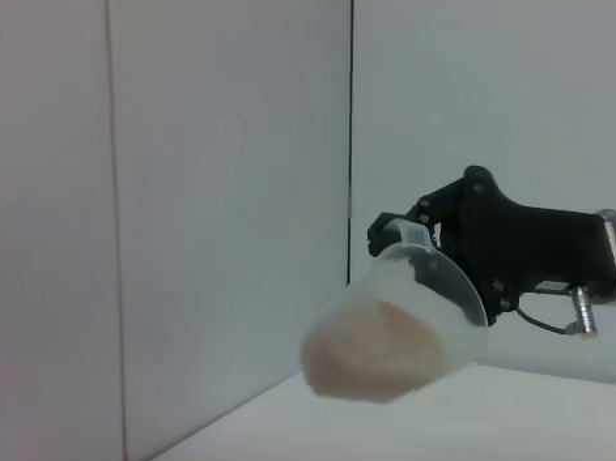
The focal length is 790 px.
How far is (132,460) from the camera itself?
63.5cm

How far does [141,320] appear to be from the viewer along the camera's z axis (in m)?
0.63

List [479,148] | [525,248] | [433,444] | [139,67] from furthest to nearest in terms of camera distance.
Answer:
[479,148], [433,444], [139,67], [525,248]

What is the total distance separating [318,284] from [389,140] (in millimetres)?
187

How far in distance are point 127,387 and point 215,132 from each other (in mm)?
232

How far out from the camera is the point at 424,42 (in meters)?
0.90

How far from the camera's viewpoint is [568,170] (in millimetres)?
842

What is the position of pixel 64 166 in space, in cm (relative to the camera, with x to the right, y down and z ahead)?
(-16.5, -4.3, 55.0)

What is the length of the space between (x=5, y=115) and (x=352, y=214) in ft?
1.70

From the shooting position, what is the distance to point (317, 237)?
89.1 cm

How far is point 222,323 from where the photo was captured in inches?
28.95

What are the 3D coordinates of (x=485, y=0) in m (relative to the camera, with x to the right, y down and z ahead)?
(0.189, -0.245, 0.860)

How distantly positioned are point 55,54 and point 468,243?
0.978 ft

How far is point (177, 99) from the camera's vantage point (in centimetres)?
65.3

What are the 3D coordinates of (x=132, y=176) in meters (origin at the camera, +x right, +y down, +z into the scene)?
(-0.133, -0.041, 0.611)

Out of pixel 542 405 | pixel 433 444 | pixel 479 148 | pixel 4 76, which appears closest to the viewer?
pixel 4 76

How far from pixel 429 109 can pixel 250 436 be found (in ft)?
1.39

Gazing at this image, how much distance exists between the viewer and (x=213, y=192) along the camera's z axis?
70.8 cm

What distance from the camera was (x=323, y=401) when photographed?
2.575 feet

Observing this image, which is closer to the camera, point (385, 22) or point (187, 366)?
point (187, 366)

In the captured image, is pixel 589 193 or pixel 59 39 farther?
pixel 589 193

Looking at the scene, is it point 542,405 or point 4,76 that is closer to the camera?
point 4,76

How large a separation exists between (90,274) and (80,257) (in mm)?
17
